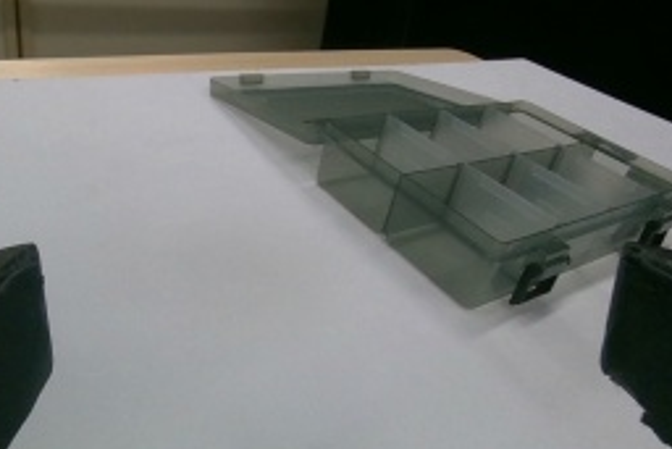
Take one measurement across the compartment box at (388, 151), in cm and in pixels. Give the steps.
Actual size ≈ 29.2 cm
Opposite edges: (230, 76), (604, 255)
Size in pixels = √((604 - 230)² + (255 - 76)²) = 415 px
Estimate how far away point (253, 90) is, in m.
0.449
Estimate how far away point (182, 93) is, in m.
0.429
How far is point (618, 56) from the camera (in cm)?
105.5
